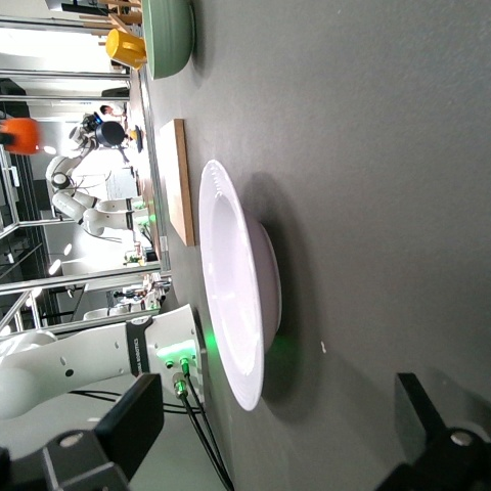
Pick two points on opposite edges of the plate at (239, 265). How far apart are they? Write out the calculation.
Physical span ≈ 16.7 cm
Edges: (221, 165), (261, 390)
Apparent span = √((261 − 221)² + (390 − 165)²) = 229 px
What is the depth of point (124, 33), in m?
0.909
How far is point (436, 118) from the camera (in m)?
0.143
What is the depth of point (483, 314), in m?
0.134
